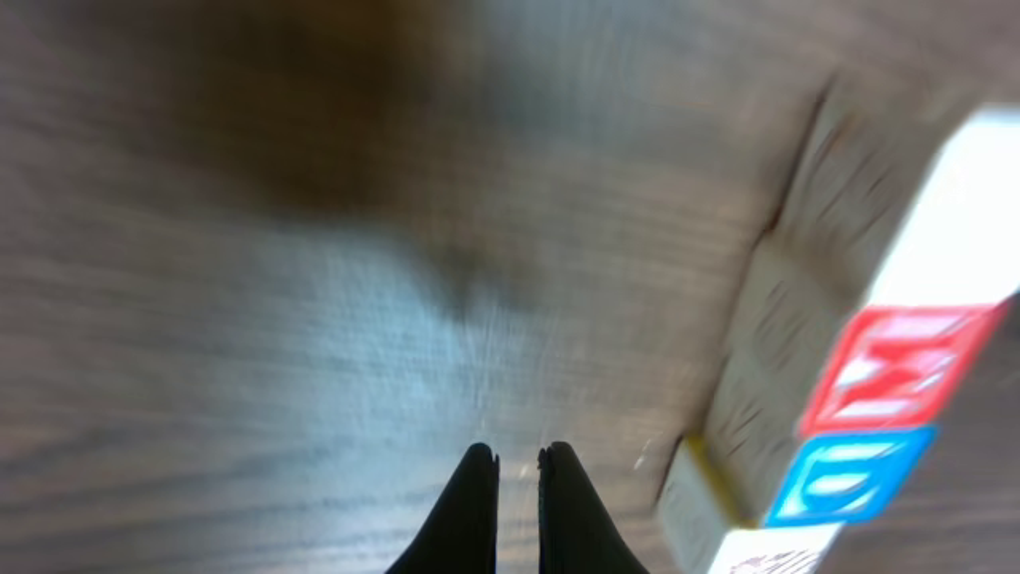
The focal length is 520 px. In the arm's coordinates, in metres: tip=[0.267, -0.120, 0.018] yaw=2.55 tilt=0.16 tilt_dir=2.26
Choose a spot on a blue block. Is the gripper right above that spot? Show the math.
Blue block: at (851, 467)
Where the gripper would land: (489, 375)
Offset right in the image: about 0.073 m
Offset up in the image: about -0.009 m
Image right, in the arm's axes = (cos(yaw), sin(yaw)) = (cos(2.55), sin(2.55)) = (-0.830, 0.558)
Image up, in the arm's axes = (-sin(yaw), cos(yaw)) = (-0.558, -0.830)
Move = offset right * image right + offset up * image up = 0.073 * (-0.830, 0.558) + (-0.009) * (-0.558, -0.830) = (-0.056, 0.048) m
New position = tip + move = (0.267, -0.120) + (-0.056, 0.048) = (0.211, -0.072) m
Distance to move = sqrt((-0.056)^2 + 0.048^2) = 0.074 m
Lined up (within 0.02 m)? 0.074 >= 0.02, so no
